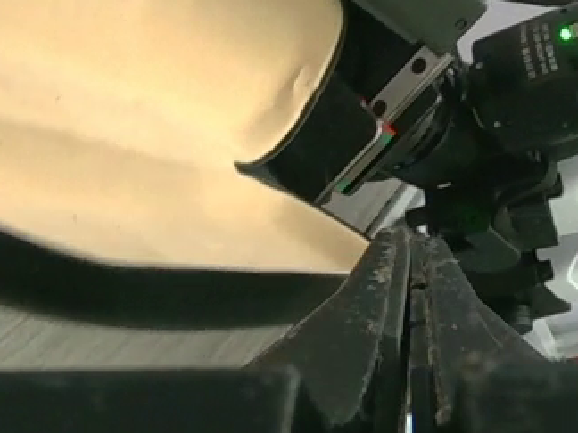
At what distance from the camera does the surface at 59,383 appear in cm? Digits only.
3.7
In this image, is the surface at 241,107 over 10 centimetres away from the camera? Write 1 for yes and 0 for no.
1
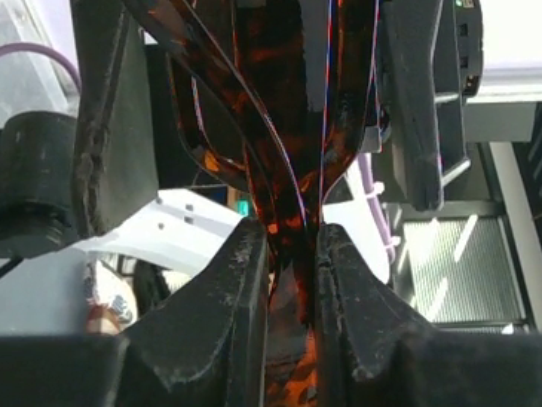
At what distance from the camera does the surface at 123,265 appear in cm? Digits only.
88.4
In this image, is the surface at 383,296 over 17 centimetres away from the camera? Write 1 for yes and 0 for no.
0
